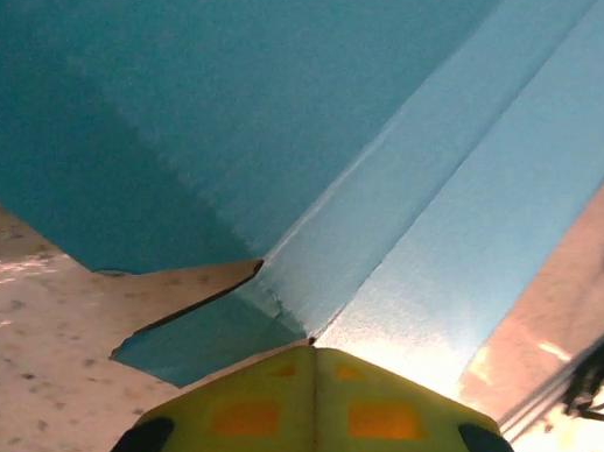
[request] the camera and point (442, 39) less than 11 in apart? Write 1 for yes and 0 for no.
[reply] 1
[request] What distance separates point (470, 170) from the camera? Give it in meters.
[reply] ~0.162 m
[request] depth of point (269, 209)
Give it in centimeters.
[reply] ~11.3 cm
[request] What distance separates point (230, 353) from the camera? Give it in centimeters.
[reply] ~12.3 cm
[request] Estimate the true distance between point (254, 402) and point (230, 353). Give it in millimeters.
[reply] ~54 mm
